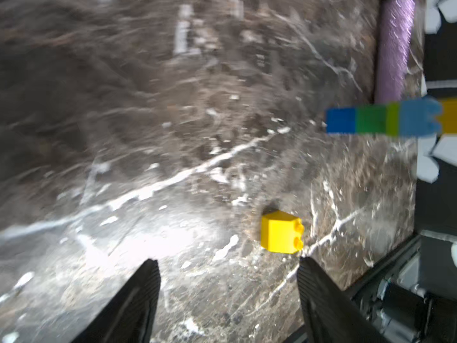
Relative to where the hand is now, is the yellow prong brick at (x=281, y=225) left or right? The yellow prong brick at (x=281, y=225)? right.
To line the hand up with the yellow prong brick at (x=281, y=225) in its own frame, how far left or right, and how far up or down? It's 5.8 centimetres to the right and 8.5 centimetres down.
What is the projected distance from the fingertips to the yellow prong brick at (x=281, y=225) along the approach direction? Approximately 10.3 centimetres.
